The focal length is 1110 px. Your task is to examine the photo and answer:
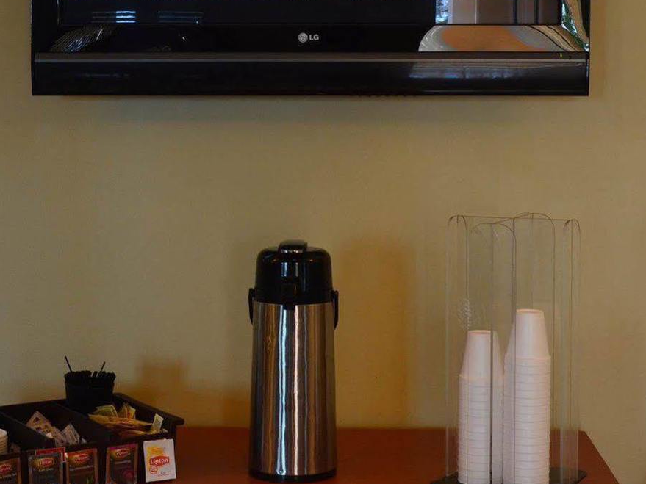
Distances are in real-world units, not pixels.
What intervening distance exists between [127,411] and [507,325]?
2.32 feet

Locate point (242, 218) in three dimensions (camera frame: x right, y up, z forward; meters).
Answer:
(-0.16, 0.05, 2.23)

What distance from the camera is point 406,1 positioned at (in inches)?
80.5

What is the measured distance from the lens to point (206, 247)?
7.33 ft

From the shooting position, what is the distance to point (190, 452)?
6.82 ft

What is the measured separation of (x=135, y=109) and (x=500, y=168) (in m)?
0.74

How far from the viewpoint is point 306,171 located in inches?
87.2

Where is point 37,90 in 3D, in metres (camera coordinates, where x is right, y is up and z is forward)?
(-0.54, 0.29, 2.07)

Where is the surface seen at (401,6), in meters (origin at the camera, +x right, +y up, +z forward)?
(0.14, 0.44, 2.04)

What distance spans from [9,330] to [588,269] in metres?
1.17

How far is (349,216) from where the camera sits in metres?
2.22

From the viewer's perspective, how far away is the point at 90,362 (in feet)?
7.41

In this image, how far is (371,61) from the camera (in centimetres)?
205

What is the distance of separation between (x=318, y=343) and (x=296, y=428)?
15 centimetres

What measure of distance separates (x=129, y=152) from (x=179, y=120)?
0.12 metres

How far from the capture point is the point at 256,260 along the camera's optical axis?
83.3 inches

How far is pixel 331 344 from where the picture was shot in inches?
76.3

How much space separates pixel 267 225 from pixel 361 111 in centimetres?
30
